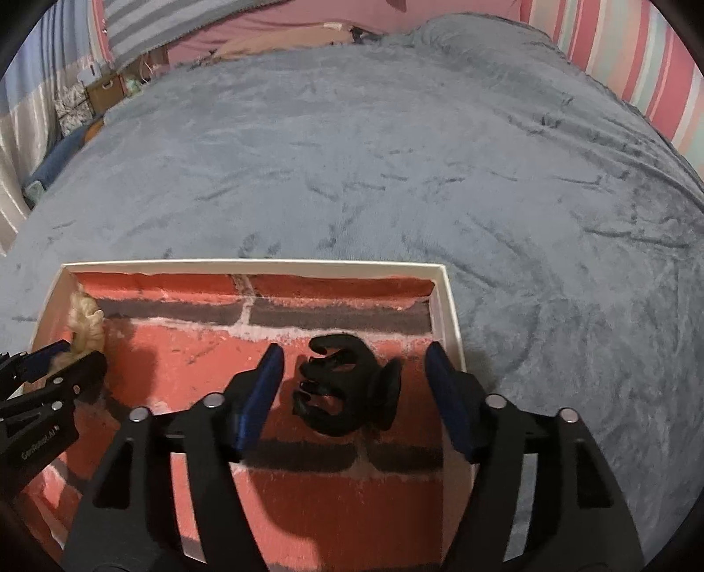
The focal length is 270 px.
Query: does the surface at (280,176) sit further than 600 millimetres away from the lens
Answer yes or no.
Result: no
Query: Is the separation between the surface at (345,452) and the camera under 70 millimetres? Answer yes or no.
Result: no
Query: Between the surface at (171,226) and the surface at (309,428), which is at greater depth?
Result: surface at (171,226)
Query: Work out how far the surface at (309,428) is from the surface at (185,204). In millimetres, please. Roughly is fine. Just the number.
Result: 233
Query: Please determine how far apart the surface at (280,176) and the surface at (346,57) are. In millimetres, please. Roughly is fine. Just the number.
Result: 667
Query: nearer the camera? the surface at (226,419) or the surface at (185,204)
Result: surface at (226,419)
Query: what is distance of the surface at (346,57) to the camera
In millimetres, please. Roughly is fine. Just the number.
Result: 605
